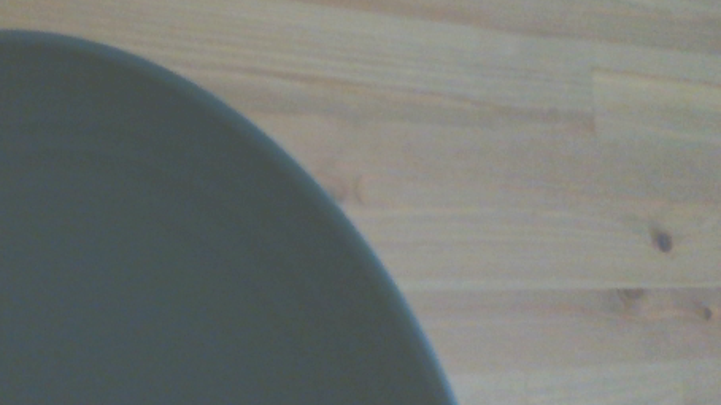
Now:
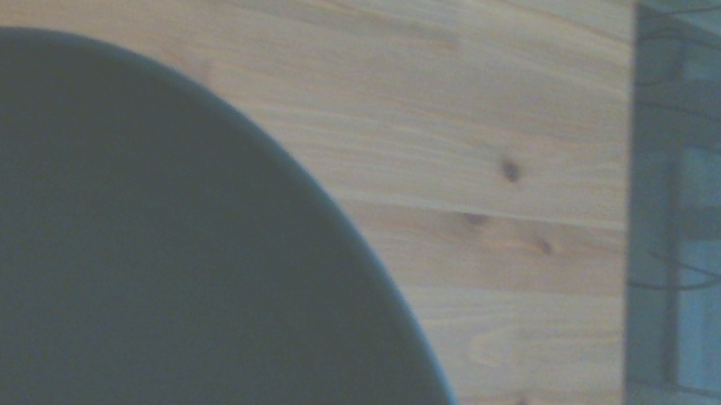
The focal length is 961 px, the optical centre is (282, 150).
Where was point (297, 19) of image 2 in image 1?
[438, 124]
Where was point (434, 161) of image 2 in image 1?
[583, 241]
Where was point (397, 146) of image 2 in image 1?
[546, 232]
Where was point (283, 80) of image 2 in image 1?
[430, 184]
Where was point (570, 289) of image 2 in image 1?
out of view
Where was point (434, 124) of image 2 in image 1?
[579, 205]
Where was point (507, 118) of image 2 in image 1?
[651, 187]
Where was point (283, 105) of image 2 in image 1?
[433, 208]
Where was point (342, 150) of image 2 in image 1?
[492, 243]
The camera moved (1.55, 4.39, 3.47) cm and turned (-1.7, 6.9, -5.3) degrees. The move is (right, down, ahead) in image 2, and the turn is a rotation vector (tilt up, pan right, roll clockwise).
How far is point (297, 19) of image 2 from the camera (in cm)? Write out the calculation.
Match in image 1: (438, 124)
Lens distortion: small
With the camera's turn undone = (438, 124) rotated by (1.7, -6.9, 5.3) degrees = (324, 105)
Disparity in y = 105 - 19 = 86 px
Pixels from centre = 105 - 150 = -45 px
Depth = (focal length × move down - pixels from centre × move ahead) / disparity = (961 × 4.39 - (-45) × 3.47) / 86 = (4218.79 - (-156.15)) / 86 = 4374.94 / 86 = 50.9 cm
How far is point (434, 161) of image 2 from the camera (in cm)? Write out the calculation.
Match in image 1: (583, 241)
Lens distortion: small
With the camera's turn undone = (583, 241) rotated by (1.7, -6.9, 5.3) degrees = (452, 231)
Disparity in y = 231 - 161 = 70 px
Pixels from centre = 231 - 150 = 81 px
Depth = (focal length × move down - pixels from centre × move ahead) / disparity = (961 × 4.39 - 81 × 3.47) / 70 = (4218.79 - 281.07) / 70 = 3937.72 / 70 = 56.3 cm
